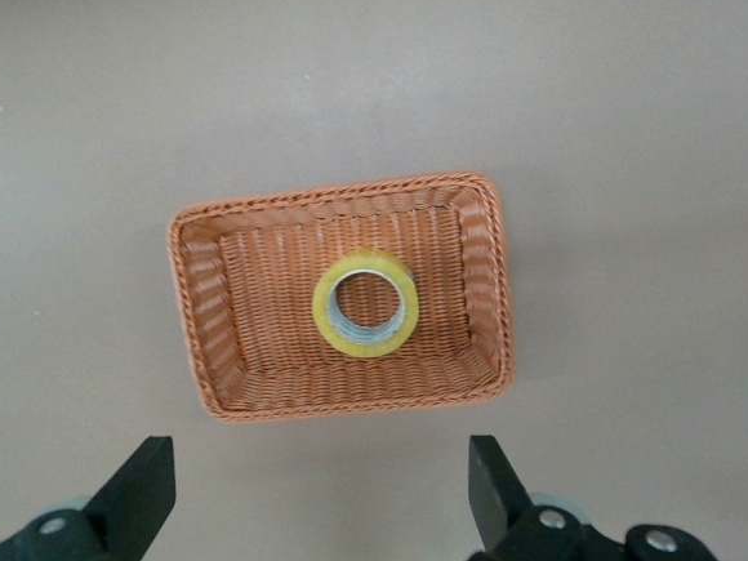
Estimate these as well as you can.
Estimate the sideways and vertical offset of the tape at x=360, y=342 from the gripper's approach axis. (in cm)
1.6 centimeters to the right and 6.4 centimeters down
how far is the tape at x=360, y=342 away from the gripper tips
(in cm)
39.0 centimeters
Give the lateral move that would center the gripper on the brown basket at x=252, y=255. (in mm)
109 millimeters to the left
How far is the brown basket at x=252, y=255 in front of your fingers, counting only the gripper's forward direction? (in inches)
16.4 inches
